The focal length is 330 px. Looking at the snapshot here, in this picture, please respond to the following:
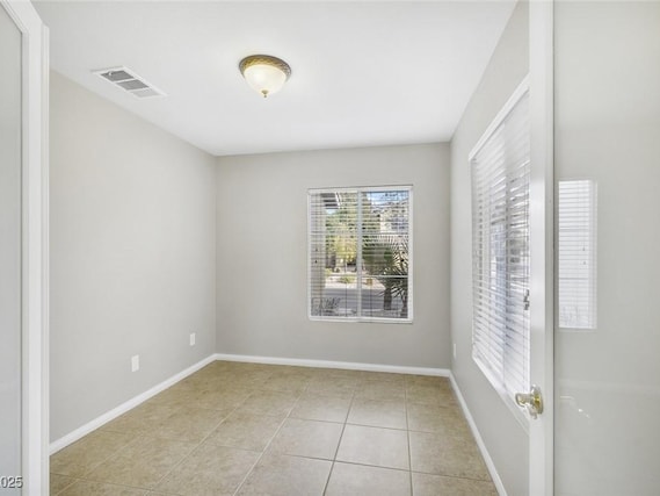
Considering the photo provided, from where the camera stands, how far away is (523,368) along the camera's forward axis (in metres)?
1.53

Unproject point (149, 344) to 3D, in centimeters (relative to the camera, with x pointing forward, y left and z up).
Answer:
(303, 169, -90)

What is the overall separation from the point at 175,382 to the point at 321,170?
9.17 ft

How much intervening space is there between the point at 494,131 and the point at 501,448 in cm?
178

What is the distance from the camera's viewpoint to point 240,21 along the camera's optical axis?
5.51ft

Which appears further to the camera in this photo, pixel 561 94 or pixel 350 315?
pixel 350 315

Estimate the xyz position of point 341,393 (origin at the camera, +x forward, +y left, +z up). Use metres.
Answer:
(3.11, -0.11, -1.38)

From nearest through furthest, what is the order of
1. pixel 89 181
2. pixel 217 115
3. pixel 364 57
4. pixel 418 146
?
1. pixel 364 57
2. pixel 89 181
3. pixel 217 115
4. pixel 418 146

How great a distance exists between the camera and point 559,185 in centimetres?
81

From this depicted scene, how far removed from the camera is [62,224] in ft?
7.25

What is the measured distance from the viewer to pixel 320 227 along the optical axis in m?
3.88

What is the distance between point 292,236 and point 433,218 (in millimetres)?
1624

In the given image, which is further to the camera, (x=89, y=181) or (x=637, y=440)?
(x=89, y=181)

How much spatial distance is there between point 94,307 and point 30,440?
170 cm

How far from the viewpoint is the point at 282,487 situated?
187cm

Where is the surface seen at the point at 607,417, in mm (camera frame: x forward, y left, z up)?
(651, -552, -337)

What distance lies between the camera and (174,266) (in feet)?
11.1

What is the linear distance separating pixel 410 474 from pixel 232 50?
275cm

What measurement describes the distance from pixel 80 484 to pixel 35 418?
4.24 ft

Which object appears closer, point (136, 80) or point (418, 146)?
point (136, 80)

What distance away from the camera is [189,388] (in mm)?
3226

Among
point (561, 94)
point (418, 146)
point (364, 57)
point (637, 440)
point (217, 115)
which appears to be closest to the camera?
point (637, 440)

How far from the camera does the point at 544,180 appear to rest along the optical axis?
83cm
